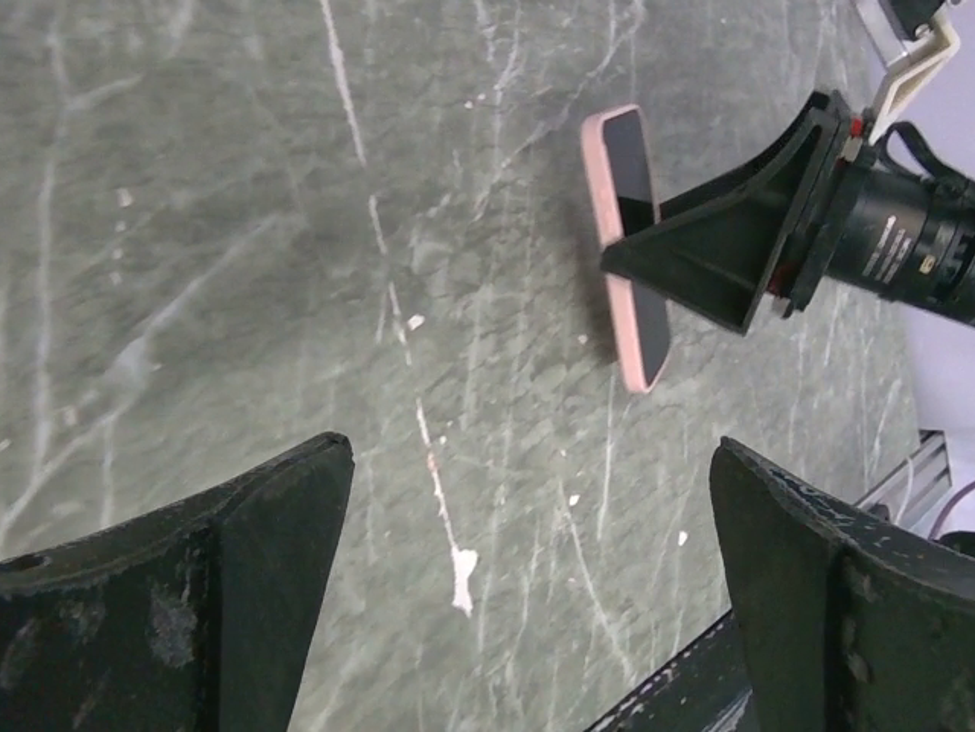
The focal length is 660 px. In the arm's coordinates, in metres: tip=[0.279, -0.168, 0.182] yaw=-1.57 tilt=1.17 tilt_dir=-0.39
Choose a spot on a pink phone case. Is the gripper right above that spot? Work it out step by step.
Pink phone case: pixel (594, 141)
Spot straight below the gripper: (272, 447)
Offset right in the picture ~ 0.119 m
Offset up in the picture ~ 0.150 m
Picture right, in the arm's axes = (cos(yaw), sin(yaw)) = (cos(-1.57), sin(-1.57)) = (0.001, -1.000)
Picture up, in the arm's axes = (-sin(yaw), cos(yaw)) = (1.000, 0.001)
Move = offset right * picture right + offset up * picture up = 0.119 * (0.001, -1.000) + 0.150 * (1.000, 0.001) = (0.150, -0.119) m
Target = tip + move = (0.279, -0.168) + (0.150, -0.119) = (0.429, -0.287) m
Length of the move = sqrt(0.150**2 + (-0.119)**2) = 0.191 m
Lined up (within 0.02 m)? 0.191 >= 0.02, so no
